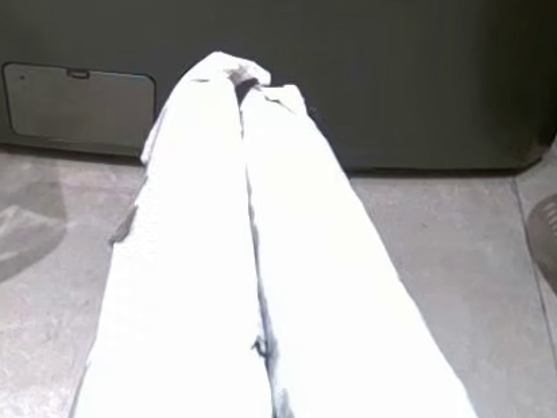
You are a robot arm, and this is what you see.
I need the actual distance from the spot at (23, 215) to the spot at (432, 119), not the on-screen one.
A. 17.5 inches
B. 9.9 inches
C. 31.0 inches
A.
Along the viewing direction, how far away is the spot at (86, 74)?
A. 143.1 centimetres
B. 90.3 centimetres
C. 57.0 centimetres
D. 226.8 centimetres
B.
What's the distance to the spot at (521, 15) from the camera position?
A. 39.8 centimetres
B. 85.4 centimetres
B.
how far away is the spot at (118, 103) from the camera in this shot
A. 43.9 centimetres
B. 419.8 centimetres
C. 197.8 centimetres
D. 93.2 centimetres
D.
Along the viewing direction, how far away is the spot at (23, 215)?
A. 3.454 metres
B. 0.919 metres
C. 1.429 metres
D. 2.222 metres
B.
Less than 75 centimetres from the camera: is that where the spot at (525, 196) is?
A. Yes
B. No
B.
